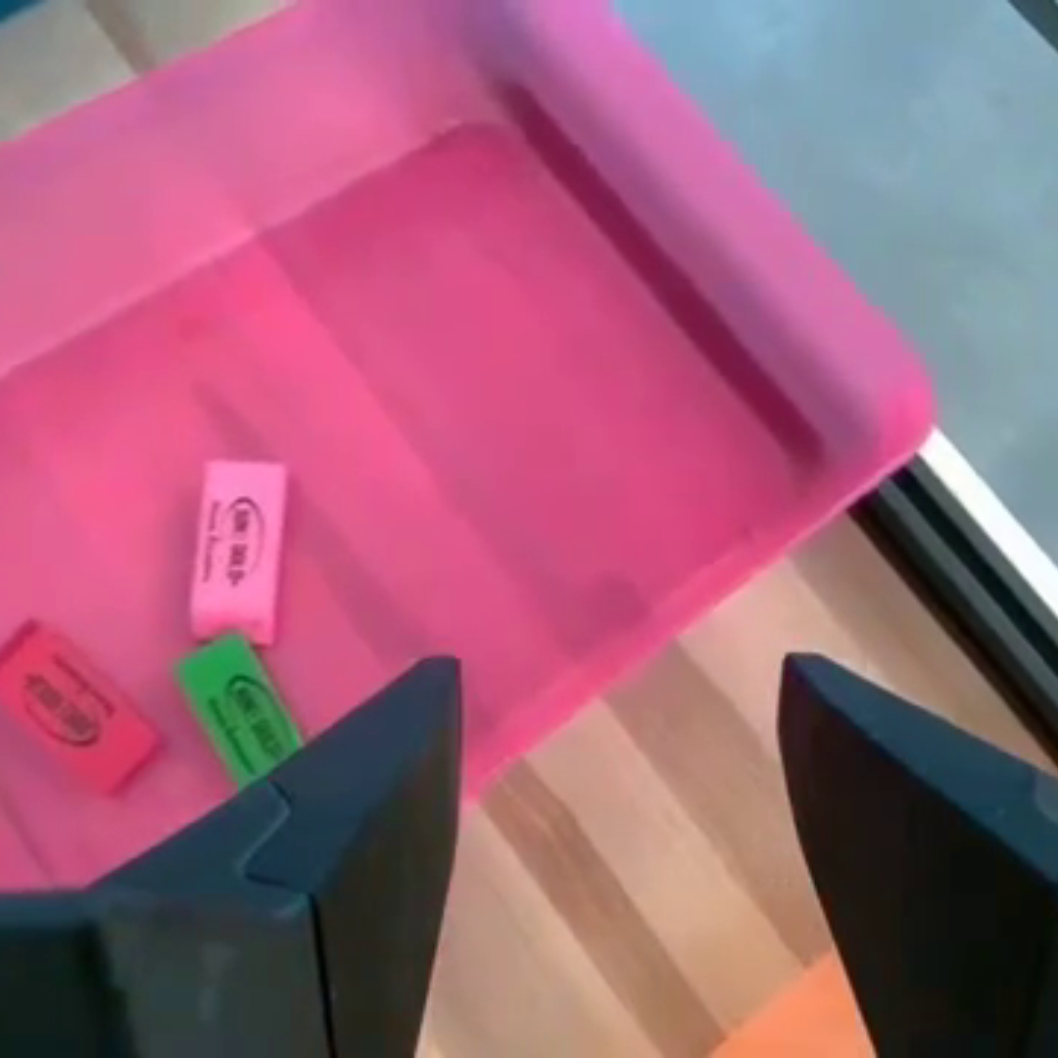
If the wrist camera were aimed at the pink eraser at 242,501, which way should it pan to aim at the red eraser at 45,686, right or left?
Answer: Left.
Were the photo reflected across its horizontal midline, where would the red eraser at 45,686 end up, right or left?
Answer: Left.
